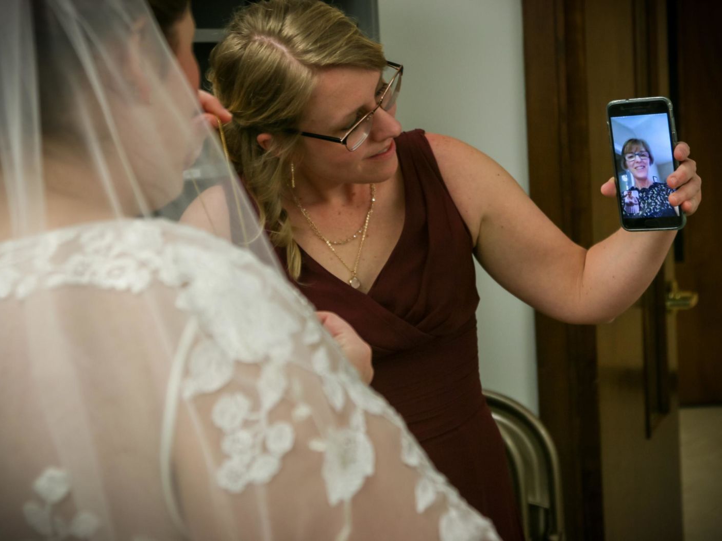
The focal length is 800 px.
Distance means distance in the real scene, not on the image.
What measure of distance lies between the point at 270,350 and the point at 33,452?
0.19m

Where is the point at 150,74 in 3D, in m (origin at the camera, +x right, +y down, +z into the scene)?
(-0.18, -0.17, 0.69)

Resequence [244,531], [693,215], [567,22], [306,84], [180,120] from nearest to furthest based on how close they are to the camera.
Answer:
[244,531], [180,120], [306,84], [567,22], [693,215]

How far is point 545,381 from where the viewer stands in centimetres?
208

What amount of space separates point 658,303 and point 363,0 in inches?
49.6

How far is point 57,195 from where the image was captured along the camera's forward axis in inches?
25.3

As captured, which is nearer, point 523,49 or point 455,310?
point 455,310

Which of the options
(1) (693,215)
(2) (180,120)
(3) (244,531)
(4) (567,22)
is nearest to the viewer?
(3) (244,531)

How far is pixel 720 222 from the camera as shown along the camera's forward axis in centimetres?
422

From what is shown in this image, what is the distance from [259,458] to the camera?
58 cm

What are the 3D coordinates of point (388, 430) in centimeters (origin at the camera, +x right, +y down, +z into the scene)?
(2, 13, 66)

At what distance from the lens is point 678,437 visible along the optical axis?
8.27 ft

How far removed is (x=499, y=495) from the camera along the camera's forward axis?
4.76 feet

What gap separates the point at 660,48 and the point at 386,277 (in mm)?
1309

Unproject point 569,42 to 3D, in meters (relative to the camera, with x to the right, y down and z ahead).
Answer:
(0.50, -0.55, 1.91)

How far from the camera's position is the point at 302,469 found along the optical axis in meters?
0.60

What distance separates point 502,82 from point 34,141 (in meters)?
1.59

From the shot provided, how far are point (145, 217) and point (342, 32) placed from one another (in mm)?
725

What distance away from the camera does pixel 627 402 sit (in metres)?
2.15

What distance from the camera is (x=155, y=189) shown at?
2.36 ft

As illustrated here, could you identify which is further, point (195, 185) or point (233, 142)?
point (233, 142)

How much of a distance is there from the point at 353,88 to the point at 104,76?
2.26 ft

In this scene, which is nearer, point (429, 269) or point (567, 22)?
point (429, 269)
